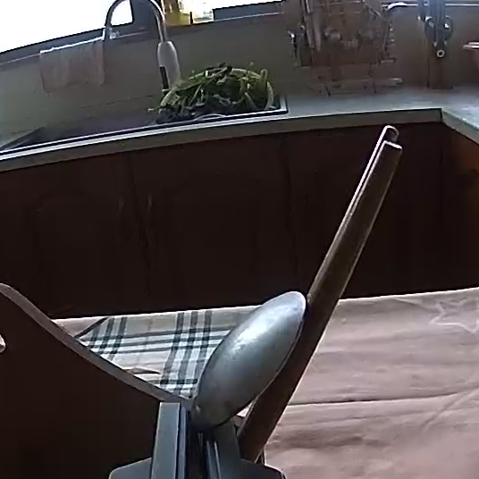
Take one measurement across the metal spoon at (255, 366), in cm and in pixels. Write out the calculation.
Physical size ~ 1.3 cm
Edge pixels: (226, 337), (271, 382)
Size in the image = sqrt((271 - 226)**2 + (382 - 337)**2) = 64 px
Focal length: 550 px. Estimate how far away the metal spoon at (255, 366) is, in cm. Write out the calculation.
Depth = focal length * physical size / size in the image = 550 * 1.3 / 64 = 11.2 cm
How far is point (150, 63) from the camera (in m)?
1.634
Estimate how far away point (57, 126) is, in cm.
168.1
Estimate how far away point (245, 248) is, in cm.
128.6
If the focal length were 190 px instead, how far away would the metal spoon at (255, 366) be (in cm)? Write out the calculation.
Depth = focal length * physical size / size in the image = 190 * 1.3 / 64 = 3.9 cm
